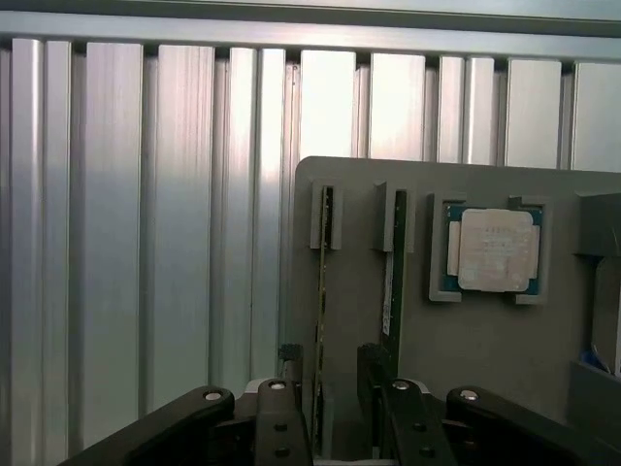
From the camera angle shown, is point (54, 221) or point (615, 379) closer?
point (615, 379)

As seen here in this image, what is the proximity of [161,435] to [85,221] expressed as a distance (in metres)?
0.170

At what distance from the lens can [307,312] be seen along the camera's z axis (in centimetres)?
21.0

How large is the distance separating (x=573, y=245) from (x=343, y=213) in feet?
0.434

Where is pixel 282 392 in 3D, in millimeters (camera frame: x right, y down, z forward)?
(-7, 42, 103)

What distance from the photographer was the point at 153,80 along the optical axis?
21.7 centimetres

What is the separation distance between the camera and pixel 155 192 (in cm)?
21.7

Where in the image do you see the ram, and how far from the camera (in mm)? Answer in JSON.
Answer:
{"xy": [322, 291], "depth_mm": 194}

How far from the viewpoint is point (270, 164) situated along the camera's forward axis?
0.712 feet

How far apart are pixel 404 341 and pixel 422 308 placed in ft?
0.069

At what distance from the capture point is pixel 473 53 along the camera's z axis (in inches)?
8.64

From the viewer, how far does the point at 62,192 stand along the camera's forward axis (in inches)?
8.41

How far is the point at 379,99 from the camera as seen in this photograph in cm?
21.8

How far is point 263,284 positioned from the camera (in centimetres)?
21.8

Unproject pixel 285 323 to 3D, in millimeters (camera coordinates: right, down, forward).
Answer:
(-14, 49, 219)

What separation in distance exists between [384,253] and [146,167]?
0.470ft

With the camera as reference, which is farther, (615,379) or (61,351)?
(61,351)
